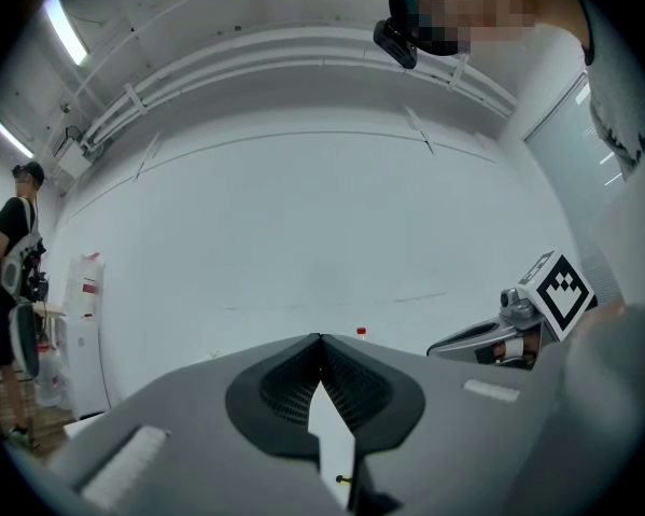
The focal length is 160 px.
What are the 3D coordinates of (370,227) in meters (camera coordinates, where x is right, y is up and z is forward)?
(0.227, 0.142, 0.738)

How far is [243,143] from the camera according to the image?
2.883 feet

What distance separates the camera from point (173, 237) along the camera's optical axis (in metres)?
0.693

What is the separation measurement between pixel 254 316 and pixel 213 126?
5.098 ft

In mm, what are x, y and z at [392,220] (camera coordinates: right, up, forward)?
(344, 186, 754)

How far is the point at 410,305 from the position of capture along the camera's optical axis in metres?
0.641

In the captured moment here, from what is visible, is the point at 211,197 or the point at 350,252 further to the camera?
the point at 211,197

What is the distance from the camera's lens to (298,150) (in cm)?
86.1

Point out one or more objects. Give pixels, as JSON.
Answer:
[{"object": "knife", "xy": [344, 482]}]

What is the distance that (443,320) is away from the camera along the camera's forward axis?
0.619 m

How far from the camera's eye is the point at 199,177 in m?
0.802

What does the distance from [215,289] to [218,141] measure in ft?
3.397

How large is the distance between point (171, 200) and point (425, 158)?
5.472 feet

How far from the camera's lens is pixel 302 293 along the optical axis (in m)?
0.647

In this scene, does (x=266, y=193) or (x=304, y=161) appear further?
(x=304, y=161)

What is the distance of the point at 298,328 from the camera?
607 millimetres

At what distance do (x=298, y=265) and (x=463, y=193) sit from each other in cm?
114.4

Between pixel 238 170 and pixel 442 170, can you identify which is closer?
pixel 238 170
